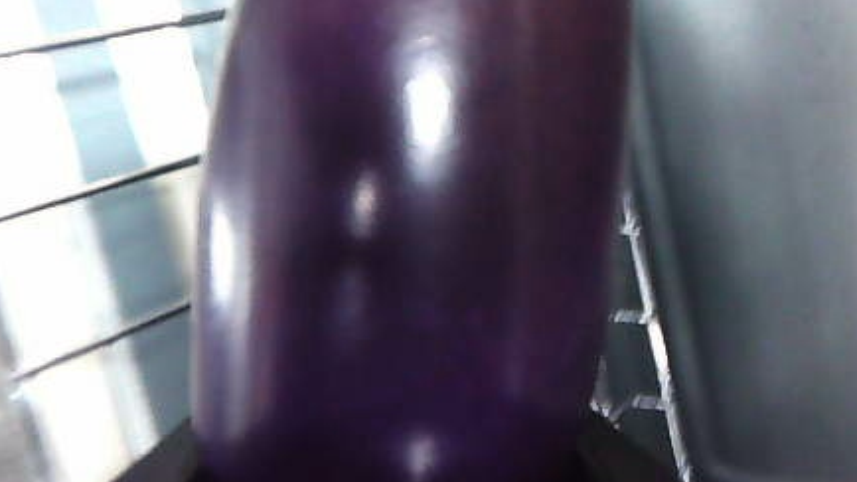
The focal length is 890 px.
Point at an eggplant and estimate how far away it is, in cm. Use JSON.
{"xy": [413, 234], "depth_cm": 7.9}
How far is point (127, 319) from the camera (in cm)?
22.2
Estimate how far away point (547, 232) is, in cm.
8.2
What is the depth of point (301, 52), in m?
0.080
